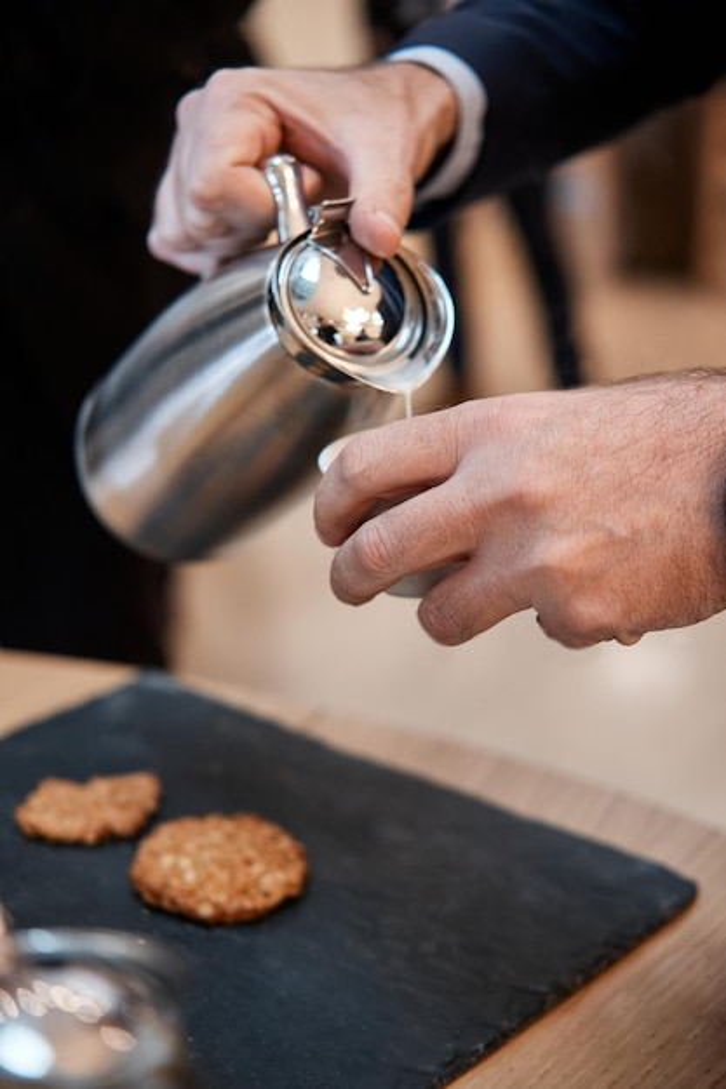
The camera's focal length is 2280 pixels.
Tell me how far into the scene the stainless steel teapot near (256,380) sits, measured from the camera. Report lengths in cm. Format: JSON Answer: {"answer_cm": 76.3}
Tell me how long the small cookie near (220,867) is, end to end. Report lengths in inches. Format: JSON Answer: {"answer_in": 2.4}
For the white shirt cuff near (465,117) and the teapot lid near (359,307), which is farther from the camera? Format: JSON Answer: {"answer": "white shirt cuff"}
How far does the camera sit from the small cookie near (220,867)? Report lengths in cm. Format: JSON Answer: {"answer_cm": 78.4}
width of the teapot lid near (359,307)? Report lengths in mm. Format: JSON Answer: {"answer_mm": 63}
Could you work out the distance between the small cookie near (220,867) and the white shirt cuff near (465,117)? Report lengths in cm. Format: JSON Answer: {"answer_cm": 30.0}
